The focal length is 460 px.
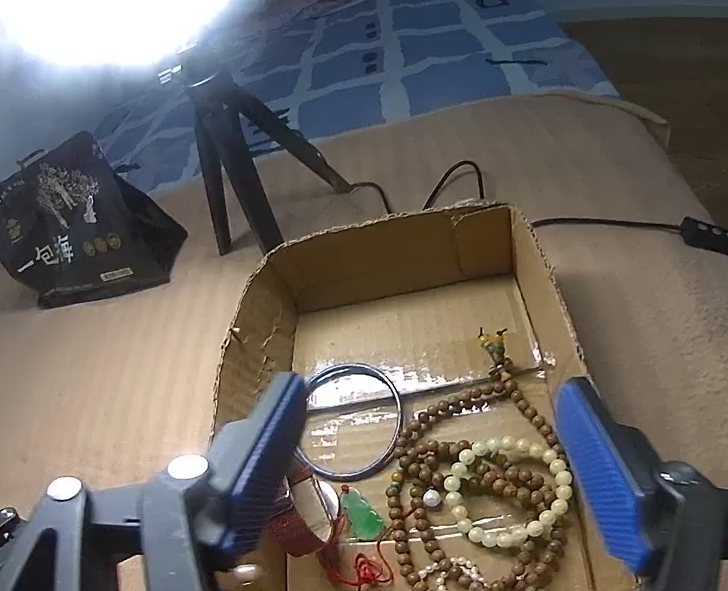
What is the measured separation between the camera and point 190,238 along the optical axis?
0.44 meters

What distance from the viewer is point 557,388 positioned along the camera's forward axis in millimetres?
217

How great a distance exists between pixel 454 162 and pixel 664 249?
19.8 cm

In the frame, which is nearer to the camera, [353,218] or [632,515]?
[632,515]

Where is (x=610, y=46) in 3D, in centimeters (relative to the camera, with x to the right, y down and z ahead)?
(74.1, -76.2, 109.3)

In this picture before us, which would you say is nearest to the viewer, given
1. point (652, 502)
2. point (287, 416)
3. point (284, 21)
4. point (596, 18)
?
point (652, 502)

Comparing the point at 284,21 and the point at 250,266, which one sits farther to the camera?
the point at 284,21

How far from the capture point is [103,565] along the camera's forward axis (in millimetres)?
66

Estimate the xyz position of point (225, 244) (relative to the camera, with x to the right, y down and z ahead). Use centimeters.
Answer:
(-12.9, -4.5, 40.5)

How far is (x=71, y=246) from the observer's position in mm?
399

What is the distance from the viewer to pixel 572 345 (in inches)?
7.47

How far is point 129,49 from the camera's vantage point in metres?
0.23

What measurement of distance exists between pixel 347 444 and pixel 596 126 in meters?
0.36

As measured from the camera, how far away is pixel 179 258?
1.397 ft

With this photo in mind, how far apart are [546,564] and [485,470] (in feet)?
0.19

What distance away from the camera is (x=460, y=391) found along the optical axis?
252 mm

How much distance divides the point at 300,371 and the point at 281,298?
5.1cm

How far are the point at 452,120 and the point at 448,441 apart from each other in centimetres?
32.7

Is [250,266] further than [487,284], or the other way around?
[250,266]

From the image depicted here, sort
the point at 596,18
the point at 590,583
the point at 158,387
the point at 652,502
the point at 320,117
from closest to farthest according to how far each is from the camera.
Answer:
the point at 652,502 < the point at 590,583 < the point at 158,387 < the point at 320,117 < the point at 596,18

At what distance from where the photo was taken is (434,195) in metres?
0.36

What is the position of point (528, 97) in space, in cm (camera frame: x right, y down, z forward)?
(17.3, -21.2, 43.1)

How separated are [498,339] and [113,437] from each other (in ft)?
0.99
